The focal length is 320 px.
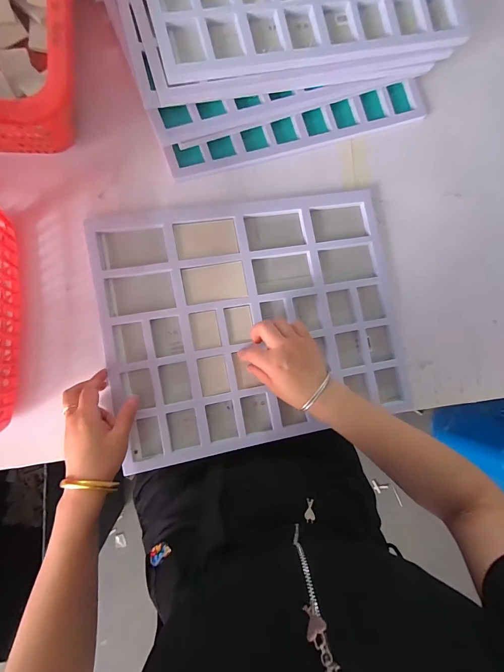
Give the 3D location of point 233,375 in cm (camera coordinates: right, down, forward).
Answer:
(-2.6, 5.6, 45.8)

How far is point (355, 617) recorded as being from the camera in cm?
34.1

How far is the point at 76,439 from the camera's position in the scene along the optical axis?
36.2cm

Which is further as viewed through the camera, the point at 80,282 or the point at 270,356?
the point at 80,282

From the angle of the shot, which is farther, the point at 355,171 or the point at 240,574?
the point at 355,171

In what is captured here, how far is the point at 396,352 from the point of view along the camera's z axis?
48.5 cm

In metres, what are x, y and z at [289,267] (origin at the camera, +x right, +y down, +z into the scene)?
(0.058, -0.105, 0.493)

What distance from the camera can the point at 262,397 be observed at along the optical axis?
473 millimetres

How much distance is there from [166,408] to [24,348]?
20.4cm

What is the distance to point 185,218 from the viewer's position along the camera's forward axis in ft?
1.50

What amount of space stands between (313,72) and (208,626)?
2.268ft

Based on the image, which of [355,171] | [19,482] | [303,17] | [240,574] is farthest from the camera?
[19,482]

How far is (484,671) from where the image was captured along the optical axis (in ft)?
1.12

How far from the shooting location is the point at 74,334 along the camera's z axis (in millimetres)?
444

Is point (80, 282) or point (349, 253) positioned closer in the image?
point (80, 282)

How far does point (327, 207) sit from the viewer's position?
50.2 centimetres

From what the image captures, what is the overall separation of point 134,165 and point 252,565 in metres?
0.54

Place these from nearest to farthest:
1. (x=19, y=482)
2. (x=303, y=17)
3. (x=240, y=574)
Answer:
1. (x=240, y=574)
2. (x=303, y=17)
3. (x=19, y=482)

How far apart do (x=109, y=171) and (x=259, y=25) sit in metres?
0.28

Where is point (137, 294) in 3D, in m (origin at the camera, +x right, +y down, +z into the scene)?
(-0.167, -0.061, 0.468)

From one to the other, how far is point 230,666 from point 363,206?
60.4 centimetres

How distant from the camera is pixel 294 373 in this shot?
384mm

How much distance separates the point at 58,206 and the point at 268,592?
1.832ft
